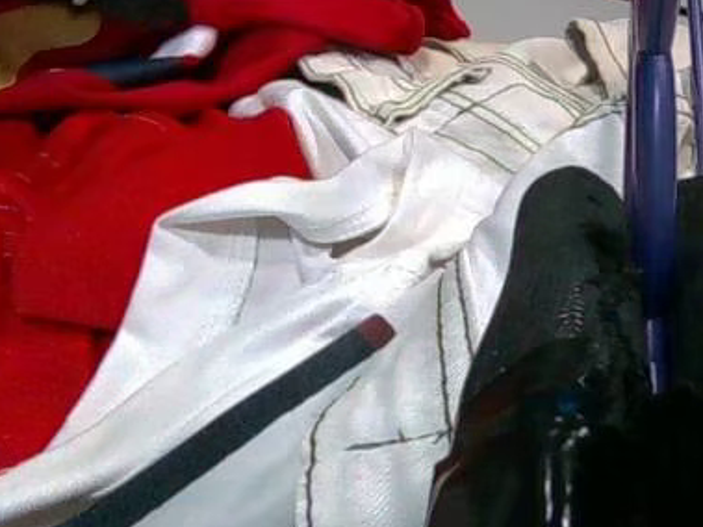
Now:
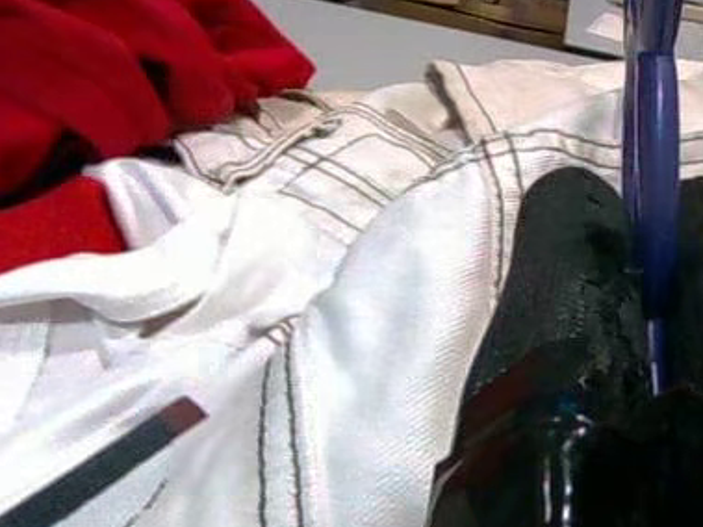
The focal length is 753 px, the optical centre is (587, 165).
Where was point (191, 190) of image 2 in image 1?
[359, 124]
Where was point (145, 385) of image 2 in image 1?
[342, 300]
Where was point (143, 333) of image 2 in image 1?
[333, 254]
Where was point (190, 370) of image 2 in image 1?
[379, 291]
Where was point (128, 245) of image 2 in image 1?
[313, 173]
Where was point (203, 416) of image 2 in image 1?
[393, 333]
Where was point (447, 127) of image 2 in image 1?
[586, 81]
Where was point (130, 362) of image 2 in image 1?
[327, 279]
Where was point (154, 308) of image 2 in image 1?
[344, 233]
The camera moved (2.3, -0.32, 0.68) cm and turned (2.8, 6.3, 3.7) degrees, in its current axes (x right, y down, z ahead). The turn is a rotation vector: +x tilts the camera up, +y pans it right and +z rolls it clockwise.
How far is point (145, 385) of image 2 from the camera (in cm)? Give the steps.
In image 1: (342, 300)
Lens distortion: small
With the camera's turn undone = (342, 300) rotated by (-2.8, -6.3, -3.7) degrees = (255, 364)
Shift in x = 255 - 145 = 110 px
Pixels from centre = 255 - 587 = -332 px
Depth = (focal length * move right - pixels from centre * move ahead) / shift = (753 * 2.3 - (-332) * 0.68) / 110 = (1731.9 - (-225.76)) / 110 = 1957.66 / 110 = 17.8 cm
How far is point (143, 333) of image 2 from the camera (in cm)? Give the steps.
In image 1: (333, 254)
Lens distortion: small
With the camera's turn undone = (333, 254) rotated by (-2.8, -6.3, -3.7) degrees = (242, 316)
Shift in x = 242 - 143 = 99 px
Pixels from centre = 242 - 587 = -345 px
Depth = (focal length * move right - pixels from centre * move ahead) / shift = (753 * 2.3 - (-345) * 0.68) / 99 = (1731.9 - (-234.6)) / 99 = 1966.5 / 99 = 19.9 cm
